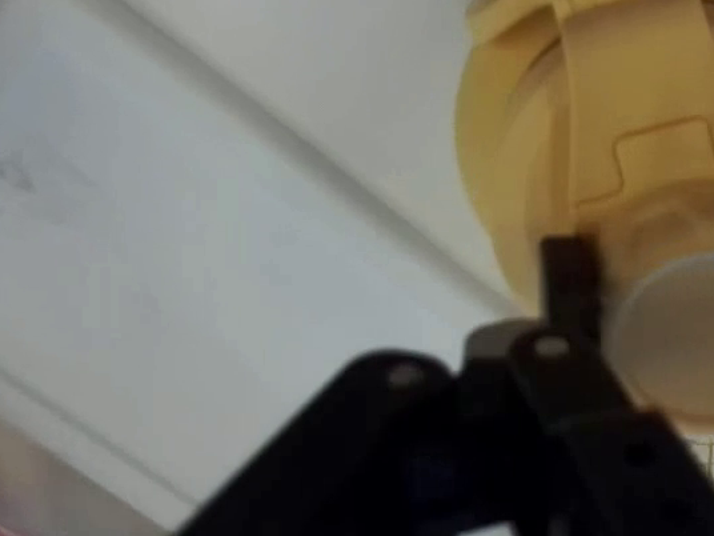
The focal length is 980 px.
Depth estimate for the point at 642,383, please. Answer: 14.1 cm
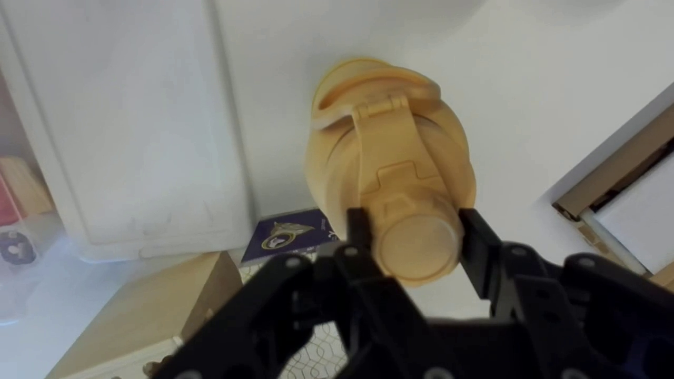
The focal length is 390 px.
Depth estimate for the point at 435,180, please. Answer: 14.6 cm
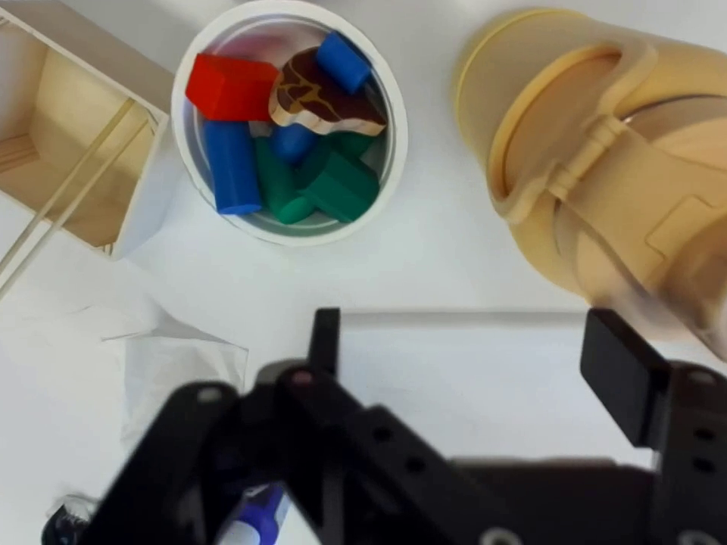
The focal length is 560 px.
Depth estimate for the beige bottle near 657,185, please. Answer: 16.3 cm
